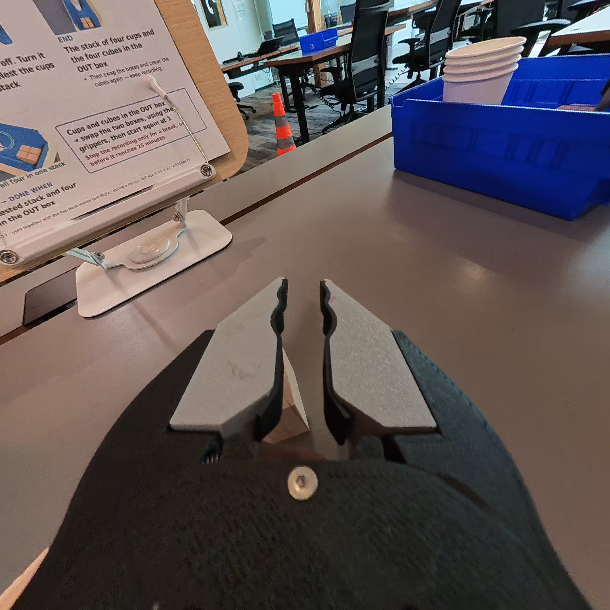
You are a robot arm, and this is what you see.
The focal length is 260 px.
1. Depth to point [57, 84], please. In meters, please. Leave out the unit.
0.221
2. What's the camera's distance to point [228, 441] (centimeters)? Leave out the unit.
6.0
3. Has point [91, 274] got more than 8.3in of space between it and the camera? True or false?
true
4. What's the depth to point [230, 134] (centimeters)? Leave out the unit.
30.2
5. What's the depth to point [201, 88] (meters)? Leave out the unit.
0.277
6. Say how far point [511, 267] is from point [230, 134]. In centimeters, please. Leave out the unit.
34.0
